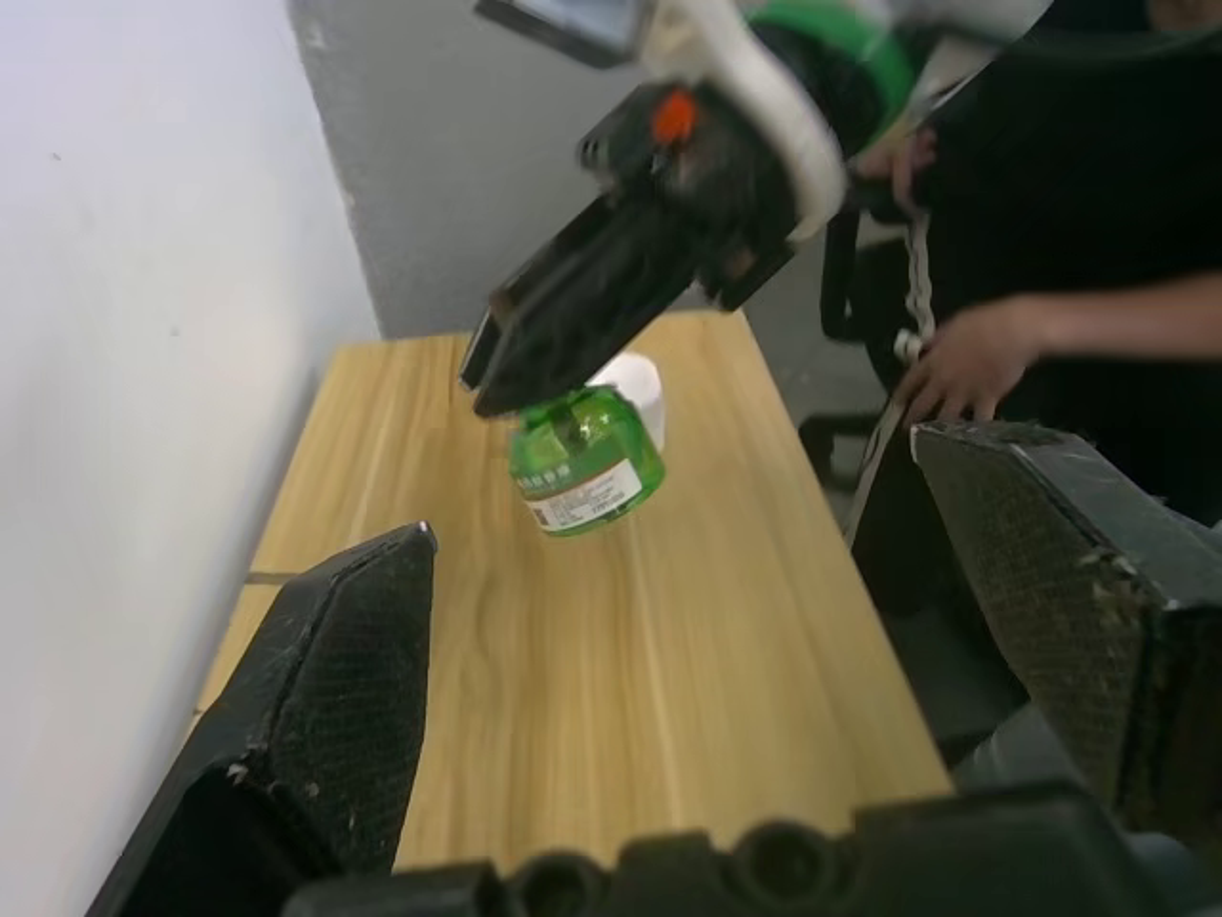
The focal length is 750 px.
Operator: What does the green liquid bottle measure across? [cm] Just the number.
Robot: 4.1
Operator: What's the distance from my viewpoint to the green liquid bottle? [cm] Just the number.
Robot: 21.8
